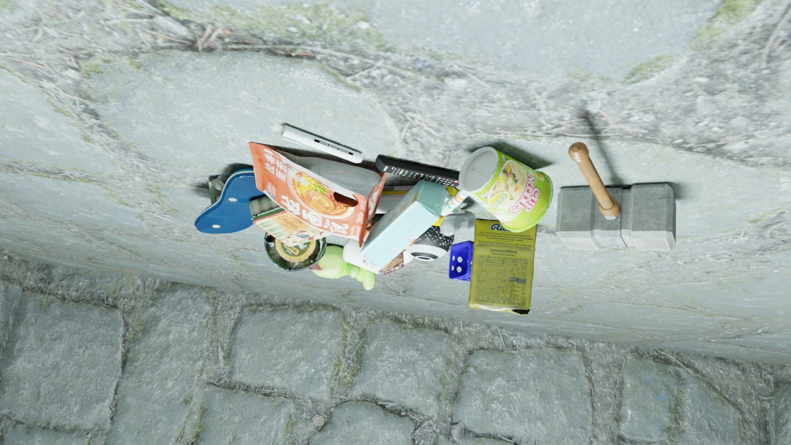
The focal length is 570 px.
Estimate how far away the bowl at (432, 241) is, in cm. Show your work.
Endpoints: (409, 253), (439, 226)
Actual span ≈ 8.7 cm
Apparent span = √((439 − 409)² + (253 − 226)²) = 40 px
Depth = focal length × actual span ÷ apparent span = 570 × 8.7 ÷ 40 = 124.0 cm
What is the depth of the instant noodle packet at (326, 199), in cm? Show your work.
Endpoints: (249, 144), (384, 185)
Actual span ≈ 23.9 cm
Apparent span = √((384 − 249)² + (185 − 144)²) = 141 px
Depth = focal length × actual span ÷ apparent span = 570 × 23.9 ÷ 141 = 96.6 cm
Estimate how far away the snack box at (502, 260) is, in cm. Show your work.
Endpoints: (498, 221), (490, 310)
Actual span ≈ 17.3 cm
Apparent span = √((498 − 490)² + (310 − 221)²) = 89 px
Depth = focal length × actual span ÷ apparent span = 570 × 17.3 ÷ 89 = 110.8 cm
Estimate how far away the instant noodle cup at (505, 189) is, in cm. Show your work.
Endpoints: (460, 168), (546, 211)
Actual span ≈ 13.5 cm
Apparent span = √((546 − 460)² + (211 − 168)²) = 96 px
Depth = focal length × actual span ÷ apparent span = 570 × 13.5 ÷ 96 = 80.2 cm
